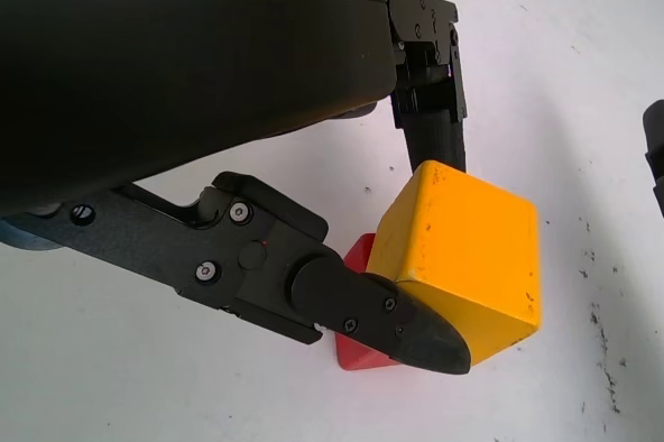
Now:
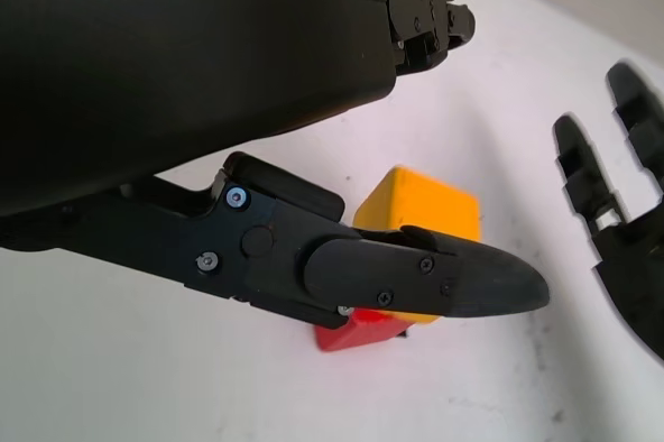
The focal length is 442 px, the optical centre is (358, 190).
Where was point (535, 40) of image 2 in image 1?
[624, 22]
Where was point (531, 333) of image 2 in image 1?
[604, 366]
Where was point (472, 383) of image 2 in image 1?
[525, 421]
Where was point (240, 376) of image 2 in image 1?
[246, 386]
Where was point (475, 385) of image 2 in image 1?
[528, 424]
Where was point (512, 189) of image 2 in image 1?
[587, 190]
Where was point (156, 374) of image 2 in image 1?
[151, 374]
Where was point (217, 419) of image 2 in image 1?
[213, 433]
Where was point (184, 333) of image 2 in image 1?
[188, 331]
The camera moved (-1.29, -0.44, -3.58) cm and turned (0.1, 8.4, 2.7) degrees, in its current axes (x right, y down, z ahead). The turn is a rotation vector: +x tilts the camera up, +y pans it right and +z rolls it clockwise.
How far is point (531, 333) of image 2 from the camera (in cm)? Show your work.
In image 1: (604, 366)
Lens distortion: small
Corrected for the turn = (604, 366) rotated by (-0.1, -8.4, -2.7) degrees = (532, 346)
Shift in y = 346 − 333 = 13 px
Pixels from centre = 346 − 190 = 156 px
Depth = (focal length × move down − pixels from centre × move ahead) / shift = (442 × (-0.44) − 156 × (-3.58)) / 13 = (-194.48 − (-558.48)) / 13 = 364 / 13 = 28.0 cm
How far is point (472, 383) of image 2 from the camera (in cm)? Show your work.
In image 1: (525, 421)
Lens distortion: small
Corrected for the turn = (525, 421) rotated by (-0.1, -8.4, -2.7) degrees = (465, 405)
Shift in y = 405 − 383 = 22 px
Pixels from centre = 405 − 190 = 215 px
Depth = (focal length × move down − pixels from centre × move ahead) / shift = (442 × (-0.44) − 215 × (-3.58)) / 22 = (-194.48 − (-769.7)) / 22 = 575.22 / 22 = 26.1 cm
